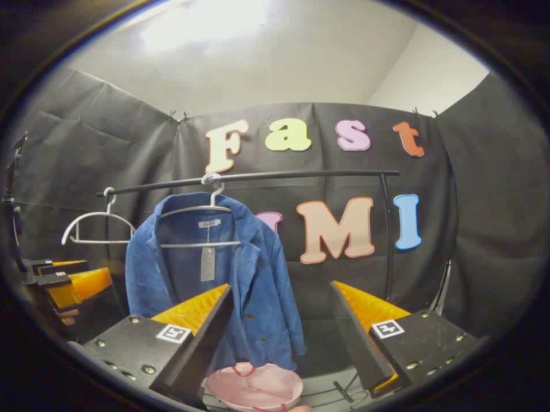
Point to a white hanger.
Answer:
(214, 207)

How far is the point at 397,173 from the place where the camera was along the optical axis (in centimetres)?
44.1

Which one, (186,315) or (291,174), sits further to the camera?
(291,174)

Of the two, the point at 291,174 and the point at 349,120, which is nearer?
the point at 291,174

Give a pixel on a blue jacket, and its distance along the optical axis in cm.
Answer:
(213, 274), 39.2 cm

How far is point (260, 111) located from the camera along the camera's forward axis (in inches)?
38.55

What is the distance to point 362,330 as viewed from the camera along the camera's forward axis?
0.064 meters

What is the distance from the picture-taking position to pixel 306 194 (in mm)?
794

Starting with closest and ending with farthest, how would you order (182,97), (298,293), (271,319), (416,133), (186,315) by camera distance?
1. (186,315)
2. (271,319)
3. (298,293)
4. (416,133)
5. (182,97)

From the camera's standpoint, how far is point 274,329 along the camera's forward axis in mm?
392

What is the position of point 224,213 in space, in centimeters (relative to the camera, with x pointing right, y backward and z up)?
(-12.3, -43.3, -1.9)

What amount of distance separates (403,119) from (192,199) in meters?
1.322

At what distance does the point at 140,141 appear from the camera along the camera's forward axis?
27.86 inches

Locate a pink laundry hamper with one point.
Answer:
(254, 386)

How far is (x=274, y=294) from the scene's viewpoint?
1.365ft

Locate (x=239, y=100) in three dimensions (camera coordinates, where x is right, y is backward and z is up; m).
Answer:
(-0.413, -1.739, 1.370)

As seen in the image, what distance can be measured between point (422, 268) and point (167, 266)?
1060 millimetres

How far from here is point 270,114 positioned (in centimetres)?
96.3

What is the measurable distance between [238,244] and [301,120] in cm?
85.6

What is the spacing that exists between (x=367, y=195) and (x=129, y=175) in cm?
112.7

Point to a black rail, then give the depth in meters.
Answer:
(254,177), 0.432 meters
